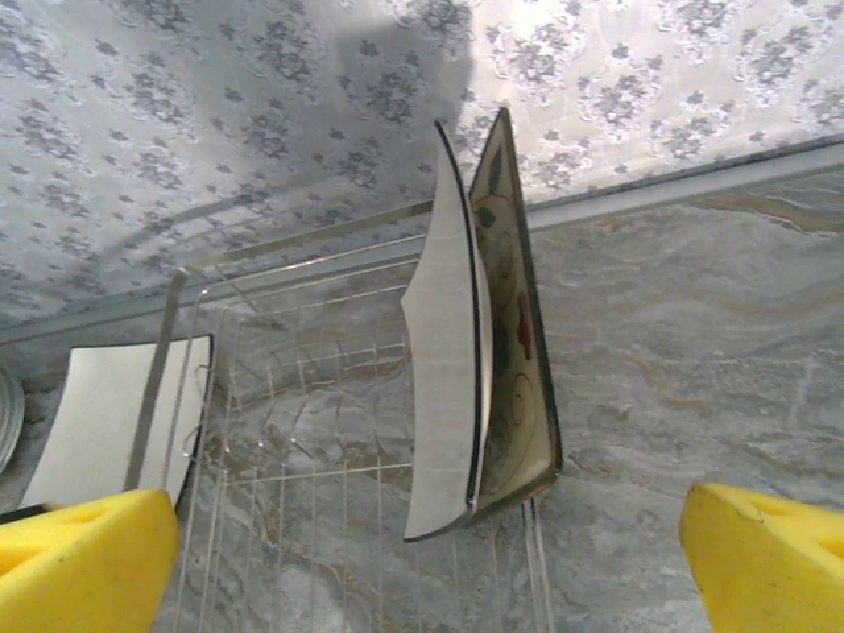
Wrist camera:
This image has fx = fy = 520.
How far left or right of the fingertips is the dish rack at pixel (290,396)? left: 0.133 m
How far forward must the end effector still travel before its fingertips draw level with the dish rack at pixel (290,396)? 0.365 m
